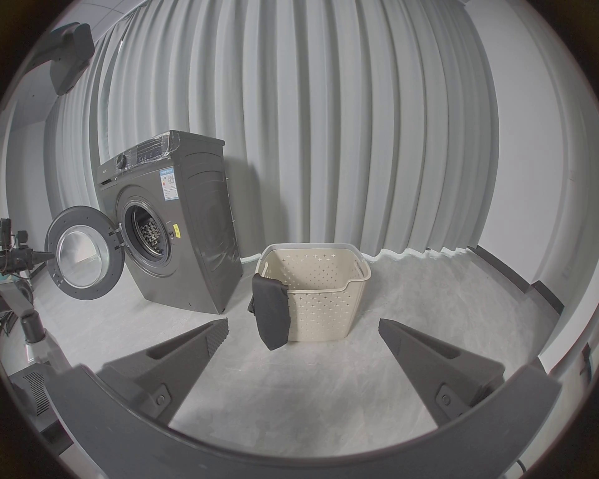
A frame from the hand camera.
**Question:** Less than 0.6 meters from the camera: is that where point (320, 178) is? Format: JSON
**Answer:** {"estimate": false}

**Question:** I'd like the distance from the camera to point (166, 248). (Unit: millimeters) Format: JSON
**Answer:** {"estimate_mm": 572}

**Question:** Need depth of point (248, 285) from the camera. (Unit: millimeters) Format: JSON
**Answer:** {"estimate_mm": 965}

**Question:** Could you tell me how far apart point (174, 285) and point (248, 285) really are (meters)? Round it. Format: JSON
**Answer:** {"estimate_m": 0.43}

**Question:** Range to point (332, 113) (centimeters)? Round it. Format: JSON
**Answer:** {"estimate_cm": 79}

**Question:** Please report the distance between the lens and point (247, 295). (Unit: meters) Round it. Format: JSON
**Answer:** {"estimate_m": 0.89}

